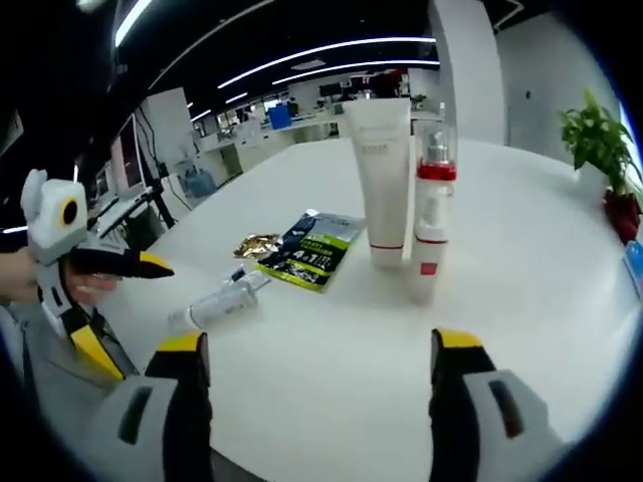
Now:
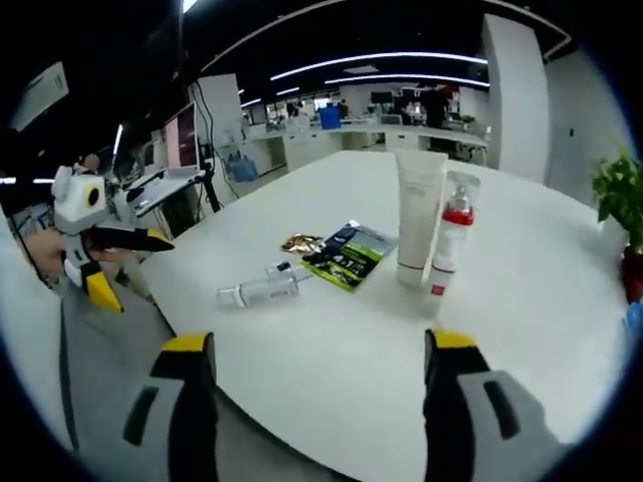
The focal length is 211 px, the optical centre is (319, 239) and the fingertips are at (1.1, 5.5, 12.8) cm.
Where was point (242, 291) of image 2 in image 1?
[193, 313]
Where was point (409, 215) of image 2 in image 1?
[372, 180]
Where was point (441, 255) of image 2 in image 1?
[426, 223]
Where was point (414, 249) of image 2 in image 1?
[387, 224]
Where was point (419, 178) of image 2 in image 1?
[378, 132]
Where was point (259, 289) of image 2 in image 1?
[212, 307]
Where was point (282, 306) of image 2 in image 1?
[241, 322]
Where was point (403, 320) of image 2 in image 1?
[388, 311]
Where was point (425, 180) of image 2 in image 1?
[385, 133]
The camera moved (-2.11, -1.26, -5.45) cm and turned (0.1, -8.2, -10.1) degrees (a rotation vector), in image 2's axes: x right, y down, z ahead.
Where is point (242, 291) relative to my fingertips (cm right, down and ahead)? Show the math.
Same point in image 1: (193, 313)
Lens distortion: too large to triangulate
Depth by eye ≈ 27.9 cm
Right of the camera ≈ -11.0 cm
Down from the camera ≈ 7.3 cm
From the fingertips = (right, down, depth) − fingertips = (-11.0, 7.3, 27.9) − (1.1, 5.5, 12.8) = (-12.1, 1.8, 15.1) cm
Between the fingers? no
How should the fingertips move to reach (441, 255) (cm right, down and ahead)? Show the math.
Same point in image 1: (426, 223)
Lens distortion: too large to triangulate
Depth by eye ≈ 18.7 cm
Right of the camera ≈ 12.3 cm
Down from the camera ≈ 1.6 cm
From the fingertips = (right, down, depth) − fingertips = (12.3, 1.6, 18.7) − (1.1, 5.5, 12.8) = (11.2, -3.9, 5.9) cm
Between the fingers? no
